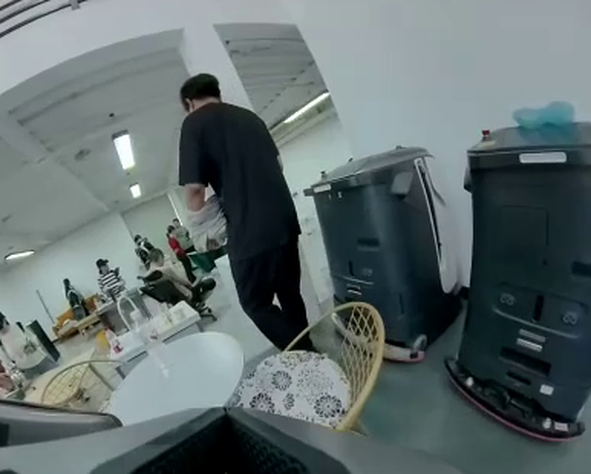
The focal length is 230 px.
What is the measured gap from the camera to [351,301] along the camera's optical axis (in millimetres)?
1411

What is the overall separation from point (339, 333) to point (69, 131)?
10.778 feet

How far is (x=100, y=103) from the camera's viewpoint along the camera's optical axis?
1746mm

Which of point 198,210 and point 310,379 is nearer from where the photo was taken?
point 310,379

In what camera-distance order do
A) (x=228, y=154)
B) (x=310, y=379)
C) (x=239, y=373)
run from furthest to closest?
(x=228, y=154) > (x=310, y=379) > (x=239, y=373)

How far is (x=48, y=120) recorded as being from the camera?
1381 millimetres

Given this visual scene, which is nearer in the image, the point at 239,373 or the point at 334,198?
the point at 239,373

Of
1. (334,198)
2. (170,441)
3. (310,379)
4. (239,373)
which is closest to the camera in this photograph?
(170,441)

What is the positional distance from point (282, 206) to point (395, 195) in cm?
51.2

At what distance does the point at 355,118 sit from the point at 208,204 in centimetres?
133.1

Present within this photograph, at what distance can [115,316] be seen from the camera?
2791mm

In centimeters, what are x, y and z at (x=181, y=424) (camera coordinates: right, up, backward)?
(-4.1, -7.1, -6.2)

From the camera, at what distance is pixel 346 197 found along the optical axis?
1.179 meters

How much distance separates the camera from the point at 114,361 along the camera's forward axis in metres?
1.010

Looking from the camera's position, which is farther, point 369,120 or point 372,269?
point 369,120

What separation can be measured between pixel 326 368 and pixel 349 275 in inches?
28.03

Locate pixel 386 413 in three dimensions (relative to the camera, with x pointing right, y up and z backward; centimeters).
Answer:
(50.0, -81.0, -93.3)

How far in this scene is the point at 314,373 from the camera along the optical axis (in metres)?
0.694

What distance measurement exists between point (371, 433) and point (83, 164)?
4277 mm

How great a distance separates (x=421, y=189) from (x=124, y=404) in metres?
1.531

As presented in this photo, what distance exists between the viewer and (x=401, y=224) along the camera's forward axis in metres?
1.102

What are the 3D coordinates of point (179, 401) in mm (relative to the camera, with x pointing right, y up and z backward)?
(-296, -437, -463)

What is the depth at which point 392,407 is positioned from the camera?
3.140 ft
